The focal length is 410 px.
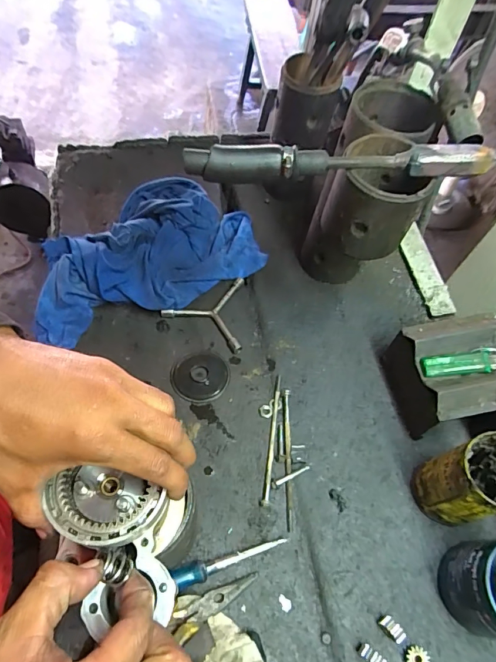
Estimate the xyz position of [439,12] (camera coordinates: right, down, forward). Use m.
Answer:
(0.219, -0.359, 0.555)

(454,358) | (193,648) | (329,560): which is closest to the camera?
(193,648)

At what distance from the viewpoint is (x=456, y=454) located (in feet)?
1.34

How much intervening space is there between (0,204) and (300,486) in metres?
1.73

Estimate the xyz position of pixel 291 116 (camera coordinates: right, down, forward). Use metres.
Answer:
(0.057, -0.285, 0.622)

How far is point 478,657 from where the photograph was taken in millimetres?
388

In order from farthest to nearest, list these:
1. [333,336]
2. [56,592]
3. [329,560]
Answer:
[333,336] > [329,560] > [56,592]

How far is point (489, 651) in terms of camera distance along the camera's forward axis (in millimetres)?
392

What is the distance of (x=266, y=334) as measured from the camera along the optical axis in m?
0.58

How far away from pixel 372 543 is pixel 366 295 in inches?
13.63

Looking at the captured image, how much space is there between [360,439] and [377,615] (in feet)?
0.63

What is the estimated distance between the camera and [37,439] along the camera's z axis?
8.24 inches

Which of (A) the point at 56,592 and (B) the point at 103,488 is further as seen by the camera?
(B) the point at 103,488

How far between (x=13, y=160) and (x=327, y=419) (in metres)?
1.74

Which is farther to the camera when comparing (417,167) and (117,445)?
(417,167)

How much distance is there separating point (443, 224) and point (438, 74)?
1.74 m

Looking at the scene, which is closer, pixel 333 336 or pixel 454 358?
pixel 454 358

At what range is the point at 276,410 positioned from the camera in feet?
1.68

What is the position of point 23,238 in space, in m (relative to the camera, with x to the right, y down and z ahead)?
(-0.942, -0.366, 1.743)

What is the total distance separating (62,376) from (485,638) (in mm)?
488

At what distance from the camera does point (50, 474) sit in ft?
0.76

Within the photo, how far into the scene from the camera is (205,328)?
577 millimetres

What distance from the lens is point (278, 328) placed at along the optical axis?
58.2 centimetres
